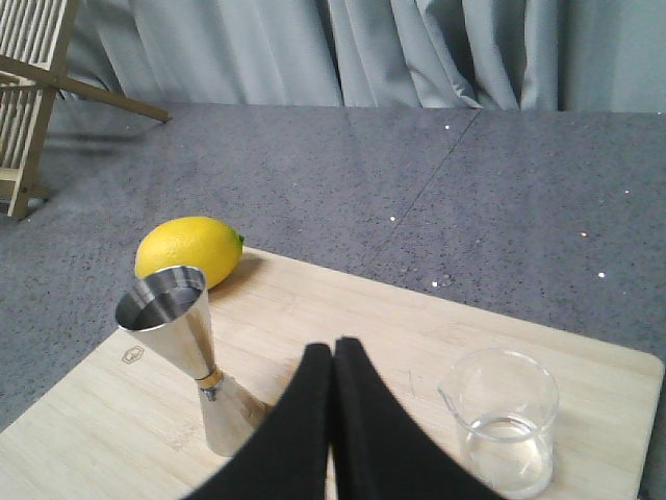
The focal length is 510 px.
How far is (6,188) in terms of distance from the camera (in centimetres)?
66.8

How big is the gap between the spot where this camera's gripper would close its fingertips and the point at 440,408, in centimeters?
20.6

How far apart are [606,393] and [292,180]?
400 millimetres

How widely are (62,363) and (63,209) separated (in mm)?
305

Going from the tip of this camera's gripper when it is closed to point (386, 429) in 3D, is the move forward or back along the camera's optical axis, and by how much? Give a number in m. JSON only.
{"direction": "back", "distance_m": 0.039}

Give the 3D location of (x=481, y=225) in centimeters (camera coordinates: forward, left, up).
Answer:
(45.4, -12.8, 1.2)

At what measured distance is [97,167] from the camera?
30.15 inches

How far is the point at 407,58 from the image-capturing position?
643mm

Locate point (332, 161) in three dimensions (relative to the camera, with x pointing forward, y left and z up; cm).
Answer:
(60.9, 0.5, 9.2)

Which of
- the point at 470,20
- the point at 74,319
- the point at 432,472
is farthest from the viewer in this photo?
the point at 470,20

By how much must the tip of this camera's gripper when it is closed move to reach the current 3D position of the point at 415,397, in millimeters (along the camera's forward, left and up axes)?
(194, -47, -65)

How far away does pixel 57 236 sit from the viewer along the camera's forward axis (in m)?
0.62

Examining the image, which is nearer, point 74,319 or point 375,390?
point 375,390

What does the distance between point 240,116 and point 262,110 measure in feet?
0.12

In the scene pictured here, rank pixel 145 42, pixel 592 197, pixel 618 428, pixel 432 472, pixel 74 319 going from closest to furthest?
pixel 432 472
pixel 618 428
pixel 592 197
pixel 74 319
pixel 145 42

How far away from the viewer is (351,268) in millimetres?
448

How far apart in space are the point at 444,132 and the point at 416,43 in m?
0.11

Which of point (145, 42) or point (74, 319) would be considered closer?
point (74, 319)

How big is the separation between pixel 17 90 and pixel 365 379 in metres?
0.79

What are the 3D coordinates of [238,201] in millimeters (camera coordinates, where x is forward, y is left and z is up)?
(588, 113, 43)

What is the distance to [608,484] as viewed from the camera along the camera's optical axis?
0.815ft

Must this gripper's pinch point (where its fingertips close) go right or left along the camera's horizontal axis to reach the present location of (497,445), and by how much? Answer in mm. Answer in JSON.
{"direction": "right", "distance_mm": 68}

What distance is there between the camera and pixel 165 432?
0.34m

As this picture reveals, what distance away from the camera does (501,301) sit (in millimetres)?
379

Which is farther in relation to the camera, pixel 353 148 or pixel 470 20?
pixel 353 148

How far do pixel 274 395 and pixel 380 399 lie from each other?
26.8 cm

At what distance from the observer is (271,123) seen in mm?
744
